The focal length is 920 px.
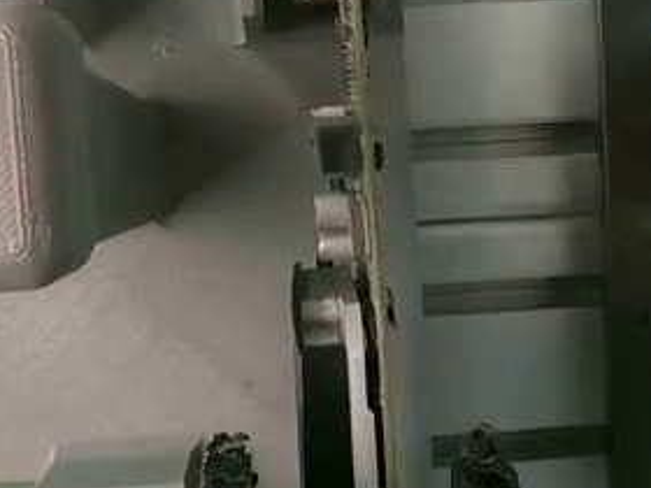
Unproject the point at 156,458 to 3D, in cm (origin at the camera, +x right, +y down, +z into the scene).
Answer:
(-4.1, 5.3, 22.6)

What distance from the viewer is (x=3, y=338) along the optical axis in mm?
227

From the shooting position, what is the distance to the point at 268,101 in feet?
0.745

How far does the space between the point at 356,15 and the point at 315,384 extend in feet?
0.202

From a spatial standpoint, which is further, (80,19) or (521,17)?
(521,17)

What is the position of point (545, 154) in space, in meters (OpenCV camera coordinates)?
(0.056, -0.023, 0.235)

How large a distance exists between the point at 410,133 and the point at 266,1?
5.8cm

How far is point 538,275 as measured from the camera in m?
0.238

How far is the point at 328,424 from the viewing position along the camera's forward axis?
0.156 m

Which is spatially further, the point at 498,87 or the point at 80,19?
the point at 498,87

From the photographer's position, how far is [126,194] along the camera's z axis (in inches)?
6.93

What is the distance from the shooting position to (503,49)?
23.2 centimetres

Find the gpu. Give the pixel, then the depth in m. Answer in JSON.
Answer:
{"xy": [345, 331], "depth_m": 0.156}

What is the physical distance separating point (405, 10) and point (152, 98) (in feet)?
0.222

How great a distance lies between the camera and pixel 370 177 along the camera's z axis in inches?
5.96

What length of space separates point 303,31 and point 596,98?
78 millimetres

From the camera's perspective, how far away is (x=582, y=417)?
0.789 feet
